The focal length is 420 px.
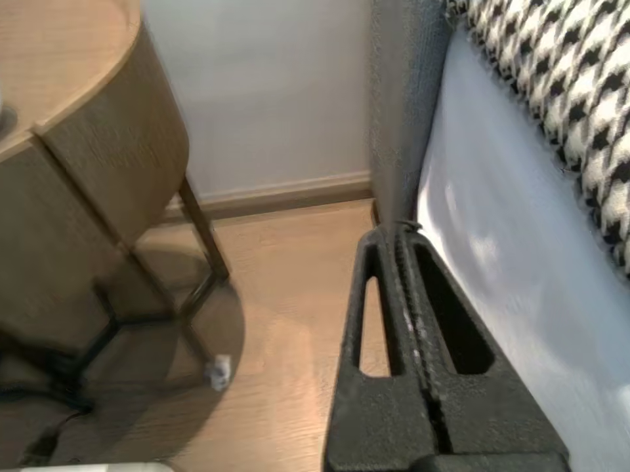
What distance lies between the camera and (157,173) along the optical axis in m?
0.47

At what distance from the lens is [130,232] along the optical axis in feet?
1.50

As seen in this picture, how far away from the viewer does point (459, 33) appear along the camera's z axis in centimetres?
40.4

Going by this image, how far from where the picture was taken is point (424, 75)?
1.530 ft

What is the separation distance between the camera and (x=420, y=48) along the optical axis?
0.44 m

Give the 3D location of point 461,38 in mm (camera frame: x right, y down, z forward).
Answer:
(140, -189, 403)

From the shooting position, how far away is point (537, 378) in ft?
1.18

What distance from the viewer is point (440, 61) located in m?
0.45

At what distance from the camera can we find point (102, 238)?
42.8 cm

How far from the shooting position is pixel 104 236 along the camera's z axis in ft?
1.41
